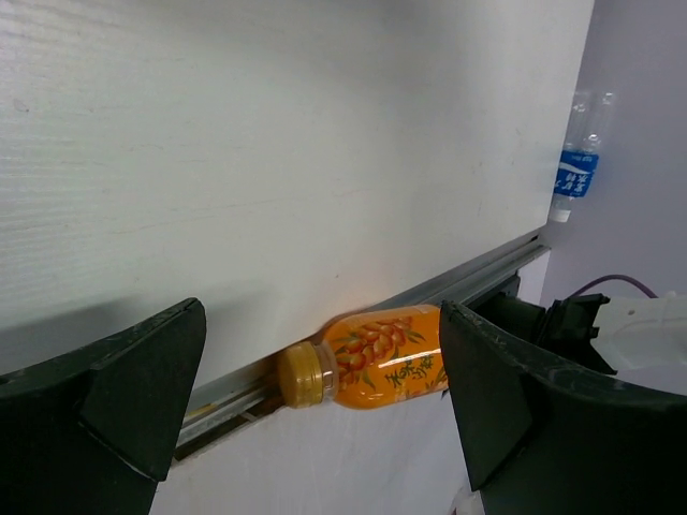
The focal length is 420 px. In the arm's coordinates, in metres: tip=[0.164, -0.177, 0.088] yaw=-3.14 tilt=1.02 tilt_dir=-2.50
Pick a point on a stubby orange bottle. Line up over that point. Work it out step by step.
Stubby orange bottle: pixel (378, 358)
Spot straight below the gripper: (194, 262)
Offset right in the picture ~ 0.090 m
Offset up in the picture ~ -0.080 m
Picture right, in the arm's axes = (cos(yaw), sin(yaw)) = (cos(-3.14), sin(-3.14)) = (-1.000, -0.002)
Picture up, in the arm's axes = (-sin(yaw), cos(yaw)) = (0.002, -1.000)
Move = offset right * picture right + offset up * picture up = 0.090 * (-1.000, -0.002) + (-0.080) * (0.002, -1.000) = (-0.090, 0.080) m
Target = tip + move = (0.164, -0.177) + (-0.090, 0.080) = (0.074, -0.097) m
Distance to move = sqrt((-0.090)**2 + 0.080**2) = 0.120 m
Lined up already (within 0.02 m)? 0.120 >= 0.02, so no
